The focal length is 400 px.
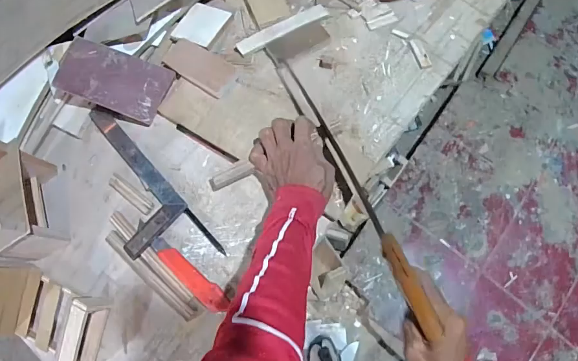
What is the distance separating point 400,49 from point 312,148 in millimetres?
241

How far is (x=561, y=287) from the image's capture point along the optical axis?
1.012 m

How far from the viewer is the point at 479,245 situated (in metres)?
1.081

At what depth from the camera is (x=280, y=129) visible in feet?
1.729

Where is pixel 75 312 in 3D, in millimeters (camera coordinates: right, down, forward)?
(-305, 167, 481)

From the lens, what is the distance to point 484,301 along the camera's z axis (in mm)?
1044

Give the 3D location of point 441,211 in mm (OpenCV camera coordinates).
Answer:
(452, 81, 1125)

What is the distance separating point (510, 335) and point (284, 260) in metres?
0.950

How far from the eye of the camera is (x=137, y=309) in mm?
551

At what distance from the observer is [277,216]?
1.529ft

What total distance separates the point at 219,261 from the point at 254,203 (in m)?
0.096

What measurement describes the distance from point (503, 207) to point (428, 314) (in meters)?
0.876

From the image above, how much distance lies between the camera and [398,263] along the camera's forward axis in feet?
1.400

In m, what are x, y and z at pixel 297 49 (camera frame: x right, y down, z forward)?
(0.011, -0.208, 0.605)

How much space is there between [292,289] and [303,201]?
115 millimetres

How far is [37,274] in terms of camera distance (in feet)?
1.777

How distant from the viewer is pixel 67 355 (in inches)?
18.39
